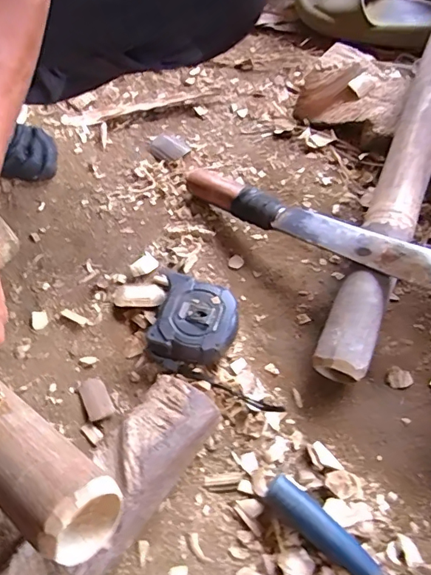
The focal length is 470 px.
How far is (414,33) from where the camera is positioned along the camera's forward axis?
0.727 m

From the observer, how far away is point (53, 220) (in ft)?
1.946

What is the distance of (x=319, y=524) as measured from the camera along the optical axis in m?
0.354

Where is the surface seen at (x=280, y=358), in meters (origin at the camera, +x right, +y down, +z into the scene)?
(0.063, 0.073, 0.469)

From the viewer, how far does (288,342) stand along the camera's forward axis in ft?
1.573

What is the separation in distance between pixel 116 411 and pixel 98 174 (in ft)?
1.126

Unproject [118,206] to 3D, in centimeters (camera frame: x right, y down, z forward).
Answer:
(-12.5, -10.2, 60.3)

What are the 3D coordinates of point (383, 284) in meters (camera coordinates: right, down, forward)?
(0.159, -0.001, 0.457)

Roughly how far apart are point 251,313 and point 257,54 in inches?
19.23

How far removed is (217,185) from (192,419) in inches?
11.54

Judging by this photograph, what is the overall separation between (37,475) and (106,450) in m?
0.085

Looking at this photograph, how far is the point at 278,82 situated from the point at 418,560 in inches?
25.61

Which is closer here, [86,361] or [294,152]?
[86,361]

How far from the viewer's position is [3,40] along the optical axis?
0.299 meters

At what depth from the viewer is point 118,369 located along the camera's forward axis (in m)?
0.464

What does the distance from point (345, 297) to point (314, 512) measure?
19.6cm

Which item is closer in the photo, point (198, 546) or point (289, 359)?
point (198, 546)

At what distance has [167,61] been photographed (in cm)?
47.1

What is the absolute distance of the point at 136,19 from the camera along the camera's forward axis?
399 millimetres

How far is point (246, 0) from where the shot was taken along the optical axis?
1.401 ft

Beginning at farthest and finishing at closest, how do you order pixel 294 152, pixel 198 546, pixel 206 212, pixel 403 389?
pixel 294 152, pixel 206 212, pixel 403 389, pixel 198 546

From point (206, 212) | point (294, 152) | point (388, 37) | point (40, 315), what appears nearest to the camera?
point (40, 315)
